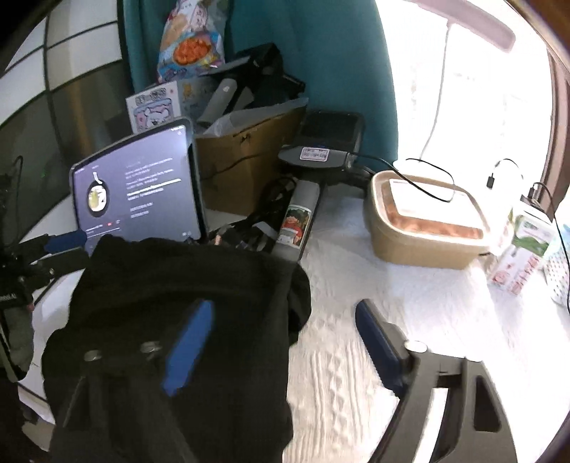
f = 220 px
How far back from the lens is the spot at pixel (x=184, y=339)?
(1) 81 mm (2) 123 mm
1
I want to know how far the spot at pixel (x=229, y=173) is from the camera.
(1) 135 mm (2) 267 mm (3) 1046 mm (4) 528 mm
2
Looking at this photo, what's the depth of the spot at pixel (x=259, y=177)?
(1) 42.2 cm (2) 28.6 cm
2
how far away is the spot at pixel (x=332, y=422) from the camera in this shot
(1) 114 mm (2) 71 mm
1
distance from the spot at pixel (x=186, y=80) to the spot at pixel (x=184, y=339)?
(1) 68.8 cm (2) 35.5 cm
2
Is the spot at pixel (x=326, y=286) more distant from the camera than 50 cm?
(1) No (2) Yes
1
